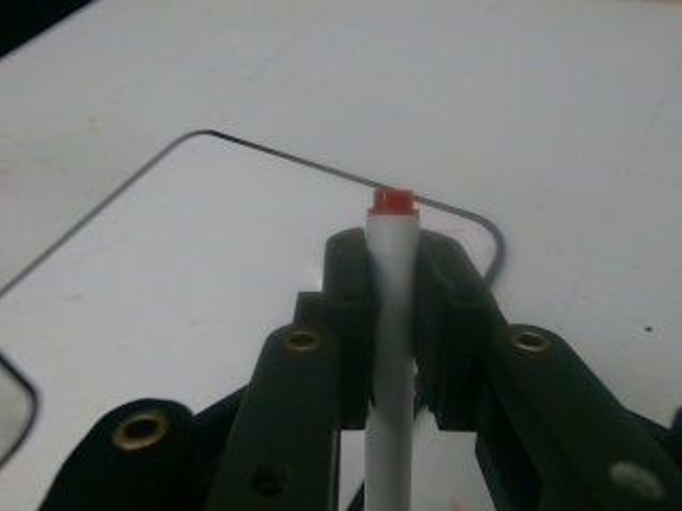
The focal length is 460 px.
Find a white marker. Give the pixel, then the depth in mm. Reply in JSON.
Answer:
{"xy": [391, 352], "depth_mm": 97}

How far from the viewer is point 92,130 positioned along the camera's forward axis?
12.44 inches

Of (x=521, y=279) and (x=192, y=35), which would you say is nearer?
(x=521, y=279)

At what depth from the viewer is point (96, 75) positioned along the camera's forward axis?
0.366 metres

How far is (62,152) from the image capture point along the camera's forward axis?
1.004 feet

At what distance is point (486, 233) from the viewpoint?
0.630 ft

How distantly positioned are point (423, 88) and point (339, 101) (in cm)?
5.0

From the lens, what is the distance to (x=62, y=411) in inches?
7.11

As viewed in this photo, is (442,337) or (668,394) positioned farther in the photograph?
(668,394)

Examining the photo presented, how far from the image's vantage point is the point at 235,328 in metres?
0.188

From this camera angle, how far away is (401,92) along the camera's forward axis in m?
0.273

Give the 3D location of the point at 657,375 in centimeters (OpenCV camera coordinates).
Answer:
(10.3, 3.9, 14.8)

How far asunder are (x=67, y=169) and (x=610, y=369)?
31.2 centimetres

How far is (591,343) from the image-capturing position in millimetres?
159

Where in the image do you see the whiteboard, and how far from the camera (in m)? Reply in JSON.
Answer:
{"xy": [220, 277], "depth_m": 0.207}

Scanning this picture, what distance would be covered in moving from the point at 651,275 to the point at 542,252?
3.9 centimetres

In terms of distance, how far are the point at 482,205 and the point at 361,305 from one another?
14.4 cm

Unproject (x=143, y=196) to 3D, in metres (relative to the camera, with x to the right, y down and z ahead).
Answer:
(-0.108, -0.032, 0.255)

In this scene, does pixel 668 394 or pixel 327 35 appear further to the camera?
pixel 327 35
